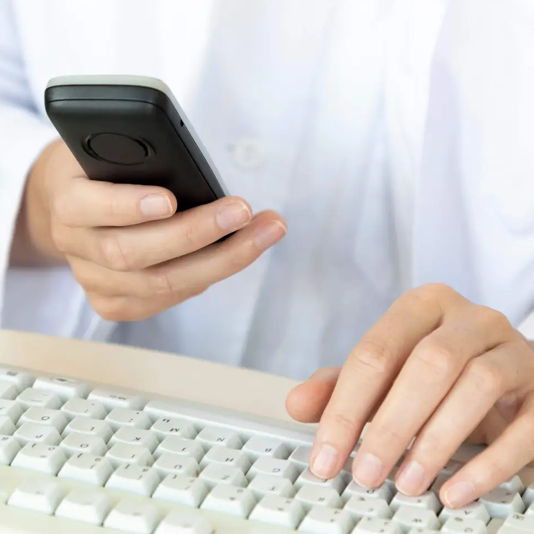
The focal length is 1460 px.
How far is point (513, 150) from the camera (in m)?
0.81
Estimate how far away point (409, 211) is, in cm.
83.7
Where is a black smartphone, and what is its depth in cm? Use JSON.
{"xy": [133, 135], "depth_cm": 59.5}
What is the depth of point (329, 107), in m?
0.84
